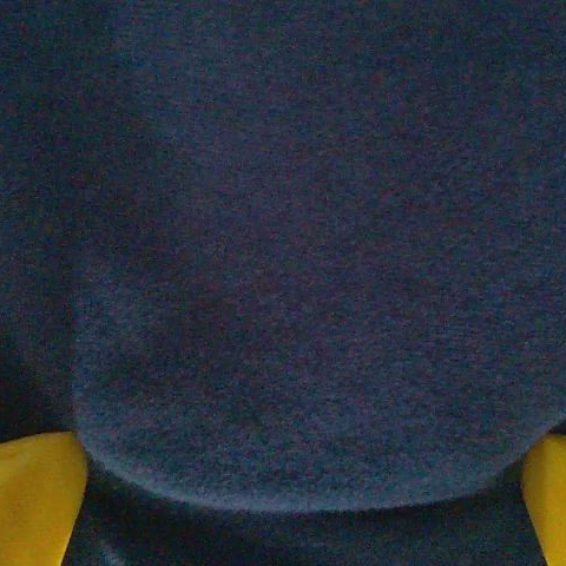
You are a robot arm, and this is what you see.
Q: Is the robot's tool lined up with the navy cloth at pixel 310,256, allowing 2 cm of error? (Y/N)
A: N.
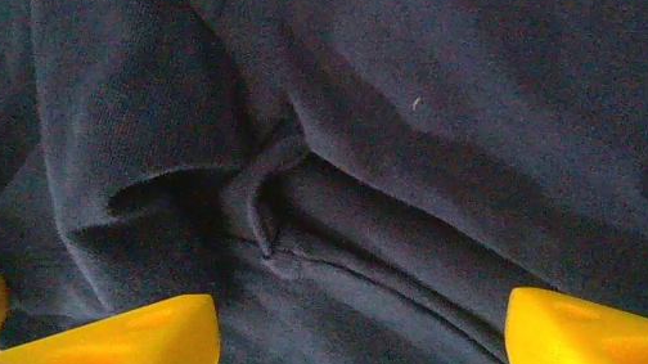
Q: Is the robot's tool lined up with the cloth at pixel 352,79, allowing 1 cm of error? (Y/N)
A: N.
